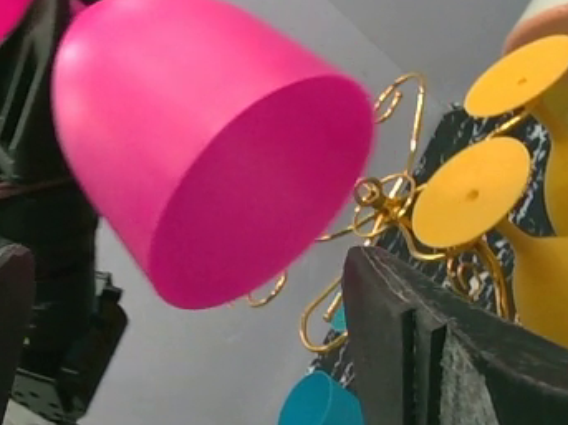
How far apart are pixel x=370, y=174 and pixel x=553, y=240 in real space, point to point?
(A) 15.0 cm
(B) 74.6 cm
(C) 43.7 cm
(D) 25.6 cm
B

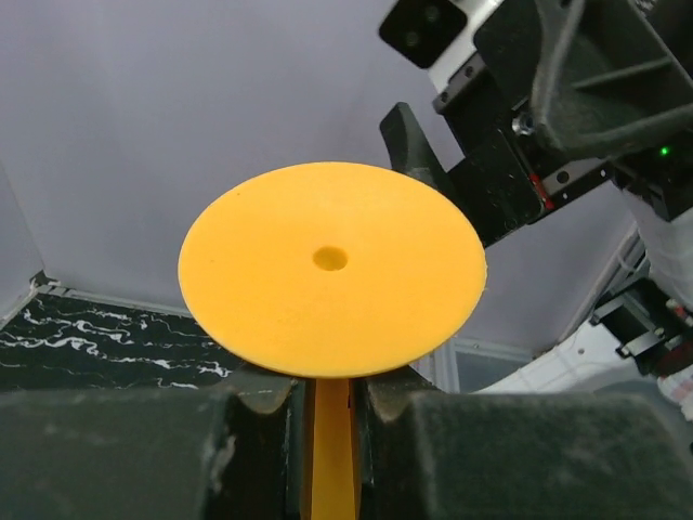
How far apart are pixel x=149, y=165 and pixel x=489, y=184 in real space, point to point?
(A) 6.9 cm
(B) 58.1 cm
(C) 14.1 cm
(D) 28.6 cm
B

